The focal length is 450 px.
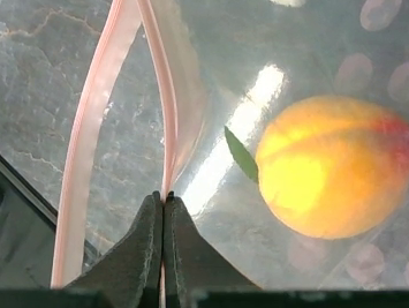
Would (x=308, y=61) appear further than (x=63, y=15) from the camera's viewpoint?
No

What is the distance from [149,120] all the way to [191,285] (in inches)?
13.79

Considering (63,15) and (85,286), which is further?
(63,15)

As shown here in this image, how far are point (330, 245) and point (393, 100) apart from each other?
11.4 cm

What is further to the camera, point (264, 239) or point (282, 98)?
point (264, 239)

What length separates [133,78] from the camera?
42.7 centimetres

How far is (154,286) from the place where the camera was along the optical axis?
80 mm

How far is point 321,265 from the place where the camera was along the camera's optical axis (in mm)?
349

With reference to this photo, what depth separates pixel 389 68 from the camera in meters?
0.319

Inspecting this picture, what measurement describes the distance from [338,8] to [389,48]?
0.152 ft

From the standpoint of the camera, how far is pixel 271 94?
344 mm

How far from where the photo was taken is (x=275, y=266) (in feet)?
1.193

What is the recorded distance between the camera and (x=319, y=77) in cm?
32.9

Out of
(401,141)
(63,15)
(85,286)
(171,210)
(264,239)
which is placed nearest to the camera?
(85,286)

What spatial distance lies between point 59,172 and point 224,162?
192 millimetres

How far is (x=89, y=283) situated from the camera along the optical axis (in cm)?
7.9

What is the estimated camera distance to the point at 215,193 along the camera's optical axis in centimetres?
37.9

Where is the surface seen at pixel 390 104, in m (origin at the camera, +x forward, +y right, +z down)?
(0.319, 0.128, -0.034)

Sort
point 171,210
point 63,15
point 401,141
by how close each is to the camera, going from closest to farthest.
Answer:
point 171,210 < point 401,141 < point 63,15

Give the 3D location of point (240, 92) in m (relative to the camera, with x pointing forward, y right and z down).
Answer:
(0.356, 0.028, -0.048)

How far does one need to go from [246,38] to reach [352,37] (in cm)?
7.7

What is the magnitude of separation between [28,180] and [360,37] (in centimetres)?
36.0

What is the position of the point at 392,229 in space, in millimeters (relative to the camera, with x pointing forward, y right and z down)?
(329, 132, 53)
